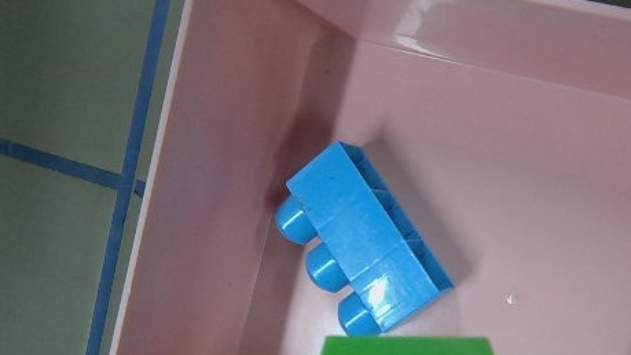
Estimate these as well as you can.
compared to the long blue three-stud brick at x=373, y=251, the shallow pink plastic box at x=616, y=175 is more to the right in this shot.
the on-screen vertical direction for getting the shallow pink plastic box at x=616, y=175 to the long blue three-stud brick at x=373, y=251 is down
